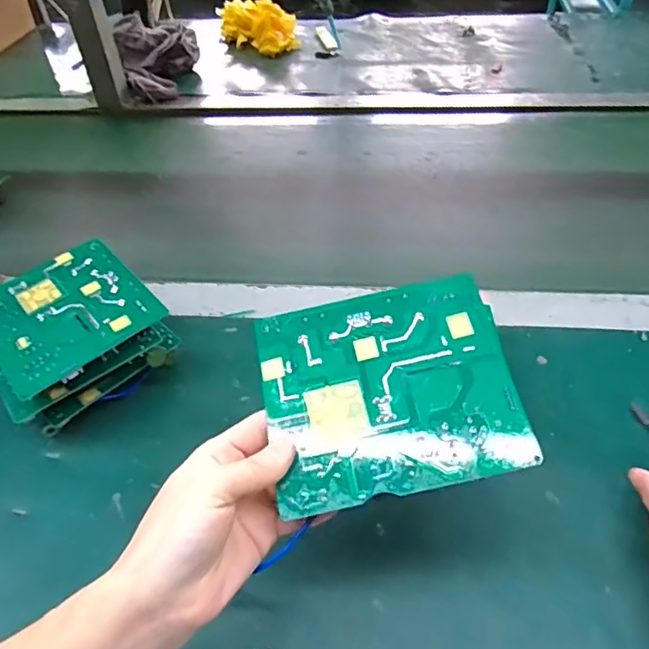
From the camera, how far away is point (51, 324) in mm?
416

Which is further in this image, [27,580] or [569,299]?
[569,299]

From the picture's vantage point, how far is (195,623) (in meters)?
0.25

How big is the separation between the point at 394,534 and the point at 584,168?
1.766 ft

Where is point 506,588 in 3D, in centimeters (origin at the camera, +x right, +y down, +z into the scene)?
(11.3, 16.3, 34.2)

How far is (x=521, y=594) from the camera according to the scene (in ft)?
1.11

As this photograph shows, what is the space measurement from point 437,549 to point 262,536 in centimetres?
13.2

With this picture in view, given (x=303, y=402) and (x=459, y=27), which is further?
(x=459, y=27)

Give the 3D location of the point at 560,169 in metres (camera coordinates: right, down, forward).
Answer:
(0.301, -0.198, 0.684)

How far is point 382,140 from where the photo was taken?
0.74 meters

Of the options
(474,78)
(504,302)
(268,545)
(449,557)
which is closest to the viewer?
(268,545)

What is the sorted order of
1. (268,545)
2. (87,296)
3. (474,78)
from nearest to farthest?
(268,545) < (87,296) < (474,78)

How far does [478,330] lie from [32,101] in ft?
2.94

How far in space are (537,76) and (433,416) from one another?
0.78 meters

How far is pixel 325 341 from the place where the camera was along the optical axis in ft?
1.03

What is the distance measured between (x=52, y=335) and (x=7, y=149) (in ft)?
2.00

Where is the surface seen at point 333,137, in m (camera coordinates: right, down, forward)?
(0.013, -0.260, 0.748)

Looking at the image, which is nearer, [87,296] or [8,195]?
[87,296]

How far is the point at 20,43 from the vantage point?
3.612ft

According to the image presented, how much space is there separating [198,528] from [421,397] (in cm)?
12.7

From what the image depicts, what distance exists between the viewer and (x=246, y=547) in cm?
28.1

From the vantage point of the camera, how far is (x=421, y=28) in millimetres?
1044

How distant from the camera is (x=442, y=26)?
103.7cm
